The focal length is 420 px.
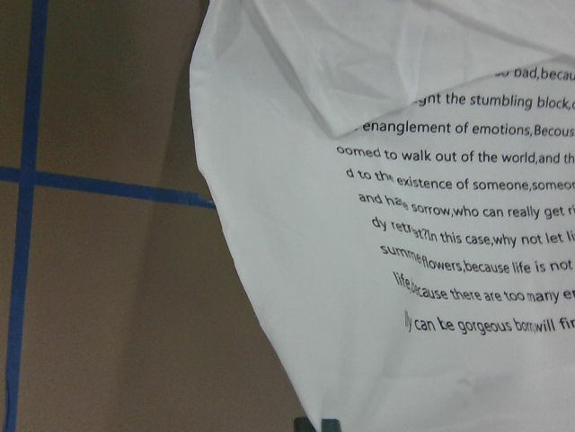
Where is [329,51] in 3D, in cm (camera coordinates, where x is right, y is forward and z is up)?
(2.7, 26.9, 10.7)

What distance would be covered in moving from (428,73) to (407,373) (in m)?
0.184

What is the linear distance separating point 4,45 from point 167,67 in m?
0.108

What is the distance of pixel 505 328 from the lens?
0.862ft

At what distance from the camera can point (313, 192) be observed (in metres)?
0.264

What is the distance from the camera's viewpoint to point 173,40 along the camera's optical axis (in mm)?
296

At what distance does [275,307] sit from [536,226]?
184 millimetres

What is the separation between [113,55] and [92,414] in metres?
0.274

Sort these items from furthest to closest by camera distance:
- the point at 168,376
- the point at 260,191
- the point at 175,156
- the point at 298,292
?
the point at 168,376 > the point at 175,156 > the point at 260,191 > the point at 298,292

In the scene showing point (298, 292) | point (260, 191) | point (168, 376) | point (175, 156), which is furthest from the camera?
point (168, 376)

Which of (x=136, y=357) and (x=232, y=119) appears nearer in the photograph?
(x=232, y=119)

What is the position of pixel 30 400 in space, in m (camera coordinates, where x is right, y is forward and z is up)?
(-0.198, 0.321, -0.140)

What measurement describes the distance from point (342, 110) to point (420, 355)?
0.516ft

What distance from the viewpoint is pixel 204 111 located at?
0.276 metres

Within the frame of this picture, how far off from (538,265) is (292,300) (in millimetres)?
168

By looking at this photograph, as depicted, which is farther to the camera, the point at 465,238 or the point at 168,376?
the point at 168,376

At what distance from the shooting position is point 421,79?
0.875 ft

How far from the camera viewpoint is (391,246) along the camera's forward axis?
0.862ft

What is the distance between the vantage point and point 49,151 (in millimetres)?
295

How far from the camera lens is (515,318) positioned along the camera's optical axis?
0.266 meters

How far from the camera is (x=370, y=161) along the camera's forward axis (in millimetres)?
273

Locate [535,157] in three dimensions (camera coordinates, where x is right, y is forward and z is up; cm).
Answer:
(16.2, 27.3, 4.0)

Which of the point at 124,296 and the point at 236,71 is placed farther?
the point at 124,296
